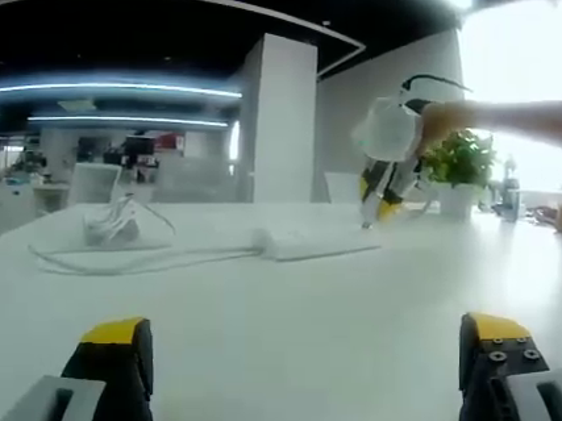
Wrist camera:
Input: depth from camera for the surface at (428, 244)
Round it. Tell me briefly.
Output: Close to 46 cm.
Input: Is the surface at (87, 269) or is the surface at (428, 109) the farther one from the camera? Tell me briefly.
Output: It's the surface at (428, 109).
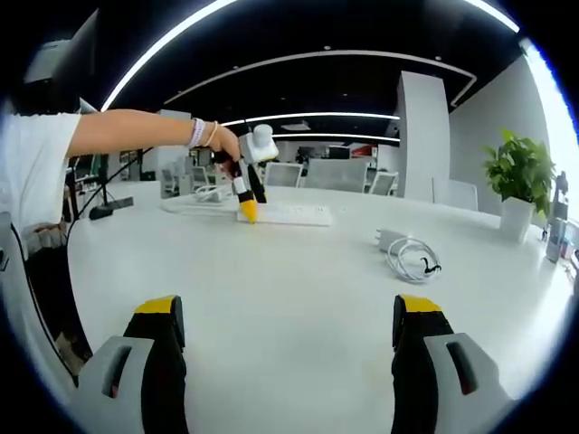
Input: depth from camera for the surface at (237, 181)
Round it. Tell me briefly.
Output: Close to 37 cm.
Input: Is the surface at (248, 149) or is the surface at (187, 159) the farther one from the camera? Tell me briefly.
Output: It's the surface at (187, 159).
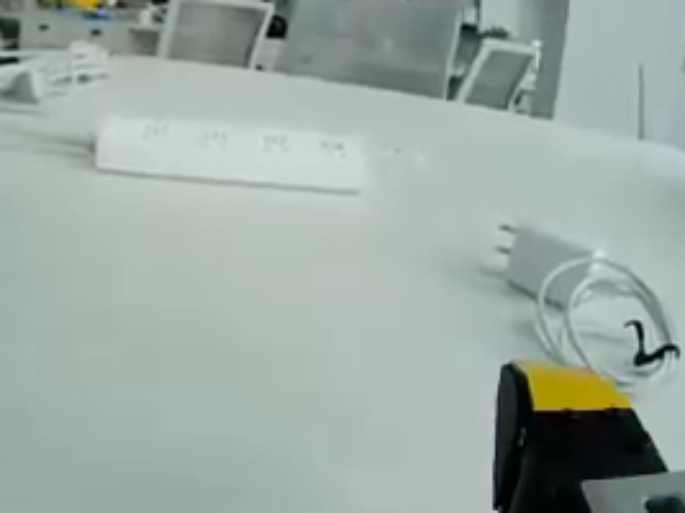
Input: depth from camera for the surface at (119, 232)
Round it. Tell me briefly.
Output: Close to 27 cm.
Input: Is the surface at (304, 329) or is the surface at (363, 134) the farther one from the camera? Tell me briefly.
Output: It's the surface at (363, 134).
